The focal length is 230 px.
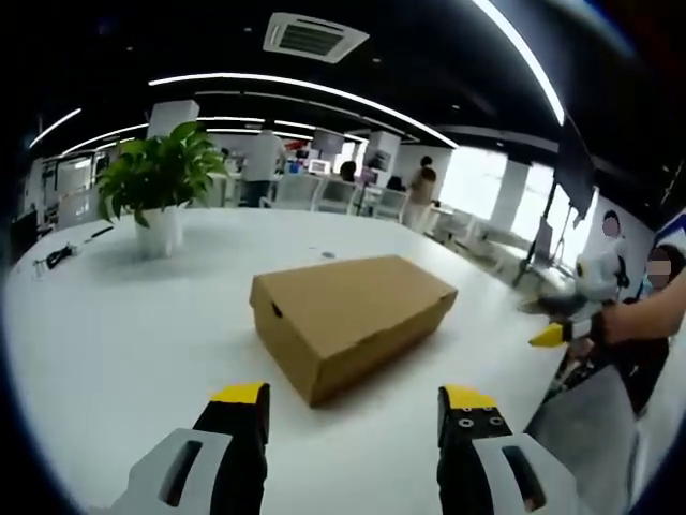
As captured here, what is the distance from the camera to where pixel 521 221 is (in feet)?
12.62

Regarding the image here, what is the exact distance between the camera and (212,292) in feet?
1.19

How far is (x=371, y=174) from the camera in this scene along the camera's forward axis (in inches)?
146.73

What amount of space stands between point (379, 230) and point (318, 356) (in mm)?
922

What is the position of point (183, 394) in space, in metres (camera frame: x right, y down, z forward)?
(-0.198, 0.135, 0.182)

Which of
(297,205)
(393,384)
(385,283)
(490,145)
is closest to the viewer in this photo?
(393,384)

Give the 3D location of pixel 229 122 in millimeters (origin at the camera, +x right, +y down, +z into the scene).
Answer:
(-3302, -4114, 4319)

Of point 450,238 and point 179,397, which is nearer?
point 179,397

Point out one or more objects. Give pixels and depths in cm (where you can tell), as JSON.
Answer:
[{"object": "white table", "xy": [129, 343]}, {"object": "brown cardboard shoe box", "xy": [349, 317], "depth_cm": 24.5}, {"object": "dark cable", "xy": [59, 256]}, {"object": "white pot", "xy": [159, 234]}]

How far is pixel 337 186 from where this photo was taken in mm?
2458

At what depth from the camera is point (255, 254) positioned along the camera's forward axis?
1.767ft

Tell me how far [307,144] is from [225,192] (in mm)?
3951

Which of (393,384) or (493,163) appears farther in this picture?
(493,163)

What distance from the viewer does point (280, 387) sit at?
23.9 centimetres

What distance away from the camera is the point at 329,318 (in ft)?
0.77

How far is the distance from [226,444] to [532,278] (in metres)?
1.22

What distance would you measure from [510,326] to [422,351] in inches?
13.01

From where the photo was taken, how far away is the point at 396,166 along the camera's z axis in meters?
6.11
